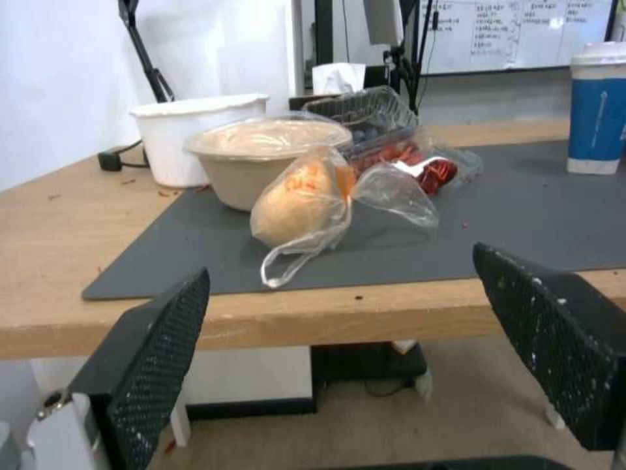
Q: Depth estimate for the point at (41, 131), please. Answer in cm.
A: around 84.5 cm
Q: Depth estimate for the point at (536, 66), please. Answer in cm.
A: around 245.7 cm
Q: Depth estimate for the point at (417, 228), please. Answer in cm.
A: around 33.7 cm
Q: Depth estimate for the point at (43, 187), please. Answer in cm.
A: around 56.5 cm
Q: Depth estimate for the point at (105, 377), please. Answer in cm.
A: around 7.0 cm
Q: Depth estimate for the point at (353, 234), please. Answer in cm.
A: around 33.4 cm
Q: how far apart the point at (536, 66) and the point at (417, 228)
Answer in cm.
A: around 286.5 cm
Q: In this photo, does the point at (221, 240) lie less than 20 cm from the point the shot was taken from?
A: no
